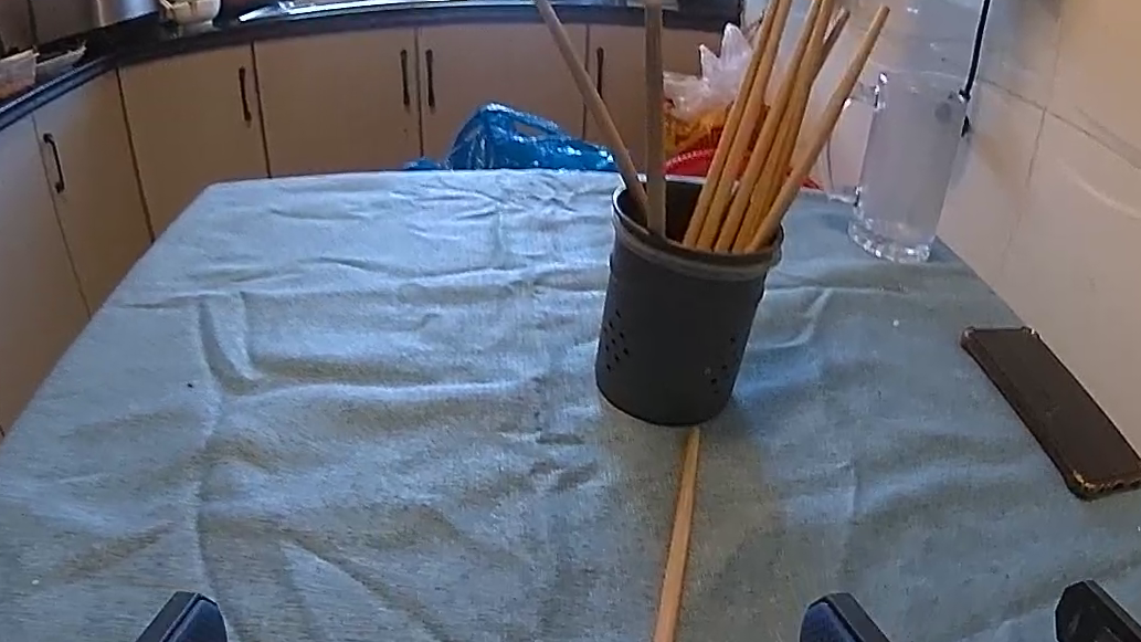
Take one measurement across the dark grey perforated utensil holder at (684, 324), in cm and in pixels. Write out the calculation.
True size ~ 7.2 cm
Edge pixels: (604, 298), (749, 335)
Size in pixels = sqrt((749 - 604)**2 + (335 - 298)**2) = 150 px
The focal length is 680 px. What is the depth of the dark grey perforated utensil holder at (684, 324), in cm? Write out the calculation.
Depth = focal length * true size / size in pixels = 680 * 7.2 / 150 = 32.6 cm
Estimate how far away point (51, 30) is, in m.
1.134
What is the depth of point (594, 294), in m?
0.433
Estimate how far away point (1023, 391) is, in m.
0.351
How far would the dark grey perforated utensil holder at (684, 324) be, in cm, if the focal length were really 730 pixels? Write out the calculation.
Depth = focal length * true size / size in pixels = 730 * 7.2 / 150 = 35.0 cm
